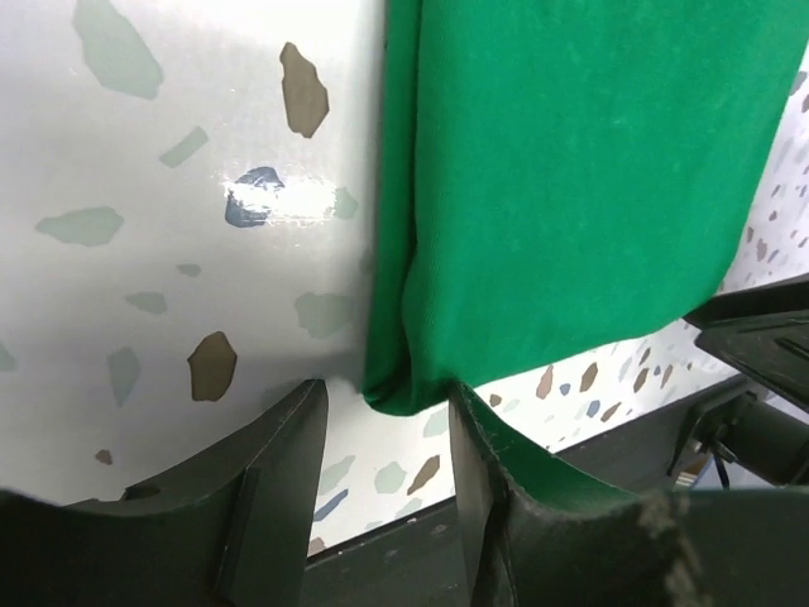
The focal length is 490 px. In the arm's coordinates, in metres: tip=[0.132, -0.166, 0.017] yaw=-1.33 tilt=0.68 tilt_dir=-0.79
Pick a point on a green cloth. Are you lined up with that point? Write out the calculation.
Green cloth: at (577, 144)
Where the gripper would land if lowered vertically: (369, 373)
Error right in the image ≈ 0.069 m
Error up in the image ≈ 0.064 m
Image right, in the arm's axes = (cos(yaw), sin(yaw)) = (cos(-1.33), sin(-1.33)) = (0.238, -0.971)
Image up, in the arm's axes = (-sin(yaw), cos(yaw)) = (0.971, 0.238)
Move = error right * image right + error up * image up = 0.069 * (0.238, -0.971) + 0.064 * (0.971, 0.238) = (0.079, -0.052) m
Goal = tip + move = (0.132, -0.166) + (0.079, -0.052) = (0.211, -0.218) m
Length of the move = sqrt(0.079^2 + (-0.052)^2) = 0.095 m
Lined up (within 0.02 m)? 0.095 >= 0.02, so no
